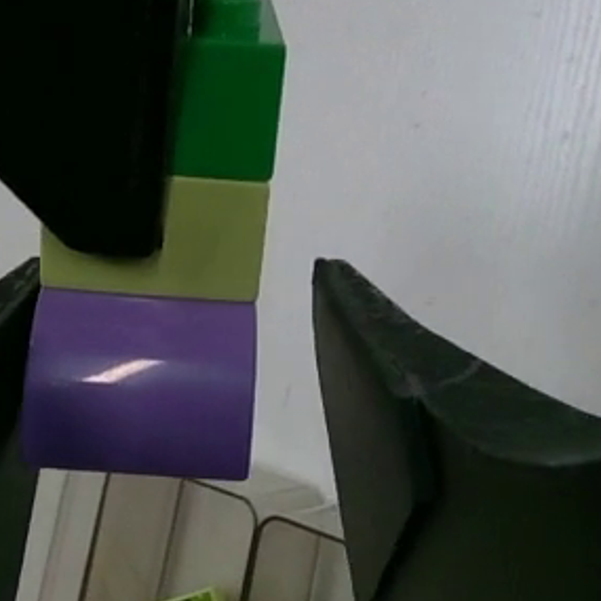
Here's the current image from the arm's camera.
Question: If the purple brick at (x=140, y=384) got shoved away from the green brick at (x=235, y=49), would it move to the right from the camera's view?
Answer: No.

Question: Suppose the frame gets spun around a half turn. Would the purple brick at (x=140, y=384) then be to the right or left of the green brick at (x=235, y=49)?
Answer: Right.

